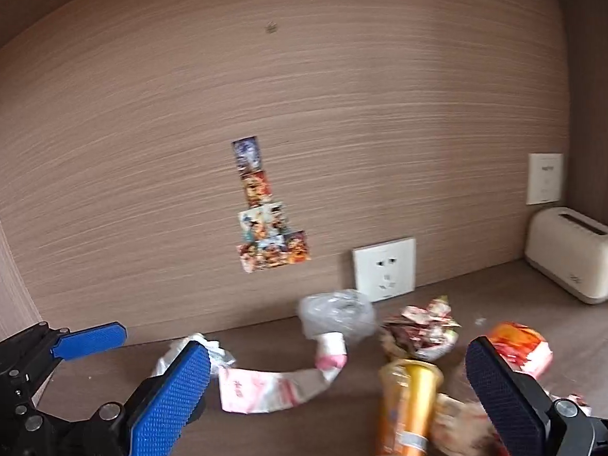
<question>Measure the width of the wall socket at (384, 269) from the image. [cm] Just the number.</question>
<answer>8.9</answer>
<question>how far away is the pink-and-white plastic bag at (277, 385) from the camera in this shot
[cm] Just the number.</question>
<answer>31.4</answer>
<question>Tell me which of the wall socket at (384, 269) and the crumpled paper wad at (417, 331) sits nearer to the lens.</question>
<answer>crumpled paper wad</answer>
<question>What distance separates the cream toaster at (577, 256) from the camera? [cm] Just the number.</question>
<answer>35.4</answer>
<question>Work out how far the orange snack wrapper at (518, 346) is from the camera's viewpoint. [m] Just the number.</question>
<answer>0.262</answer>
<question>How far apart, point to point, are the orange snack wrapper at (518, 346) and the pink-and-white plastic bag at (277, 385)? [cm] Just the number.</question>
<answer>25.0</answer>
